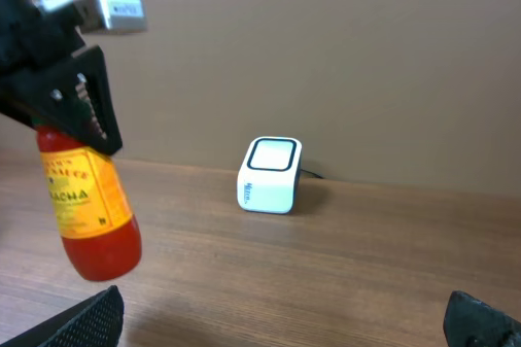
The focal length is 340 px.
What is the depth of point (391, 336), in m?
0.313
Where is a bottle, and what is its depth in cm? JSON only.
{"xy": [98, 227], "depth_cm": 26.1}
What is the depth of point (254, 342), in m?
0.309
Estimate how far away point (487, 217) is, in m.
0.509
